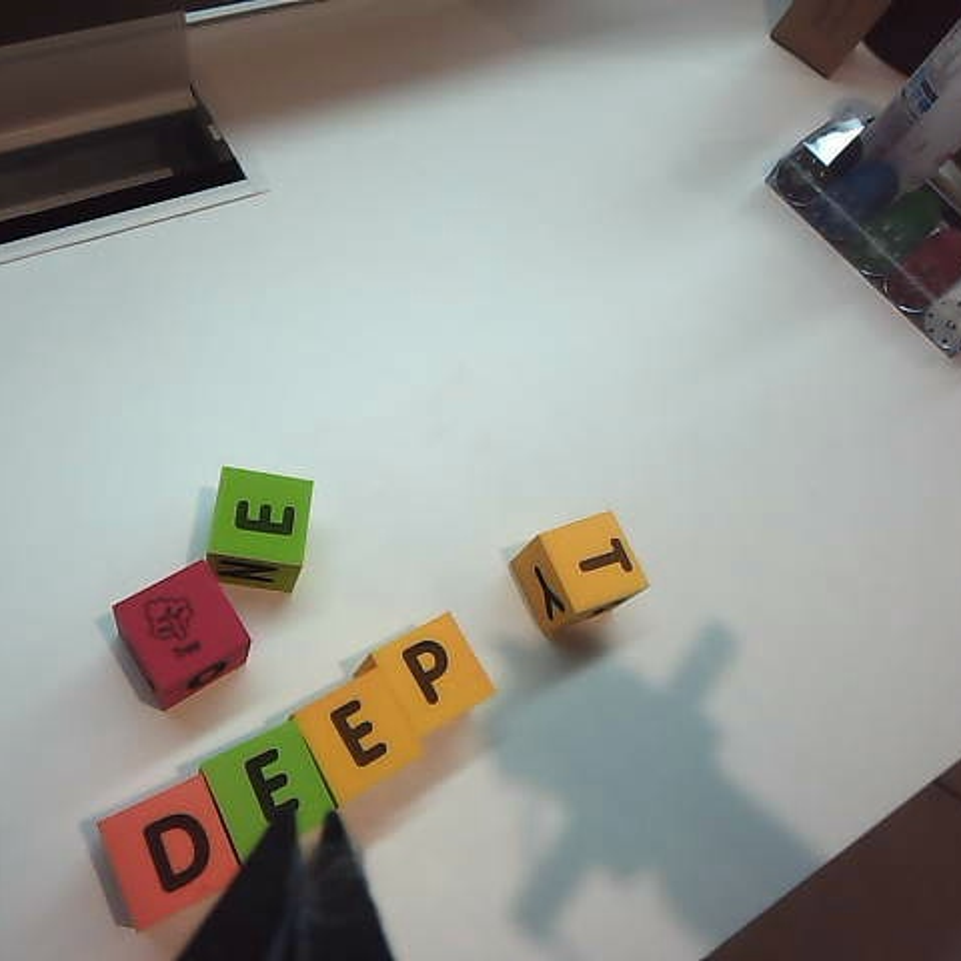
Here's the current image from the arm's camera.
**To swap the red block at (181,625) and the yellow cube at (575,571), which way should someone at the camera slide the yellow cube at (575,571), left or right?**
left

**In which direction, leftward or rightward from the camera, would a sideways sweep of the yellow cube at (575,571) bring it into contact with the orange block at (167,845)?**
leftward

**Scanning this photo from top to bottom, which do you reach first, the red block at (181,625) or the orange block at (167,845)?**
the red block

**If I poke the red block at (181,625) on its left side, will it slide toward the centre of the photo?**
yes

